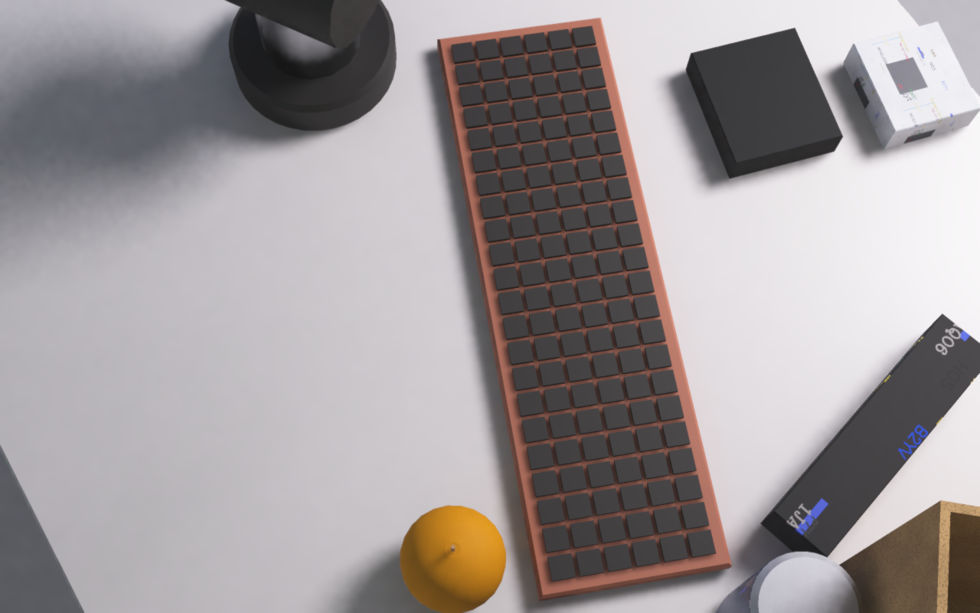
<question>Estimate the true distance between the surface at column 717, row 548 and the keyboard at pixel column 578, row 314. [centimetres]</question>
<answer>about 18.7 cm</answer>
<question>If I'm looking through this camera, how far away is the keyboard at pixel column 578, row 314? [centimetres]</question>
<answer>about 91.6 cm</answer>
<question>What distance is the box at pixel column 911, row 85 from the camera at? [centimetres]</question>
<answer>about 97.8 cm</answer>
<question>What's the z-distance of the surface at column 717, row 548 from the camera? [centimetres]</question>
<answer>about 86.1 cm</answer>
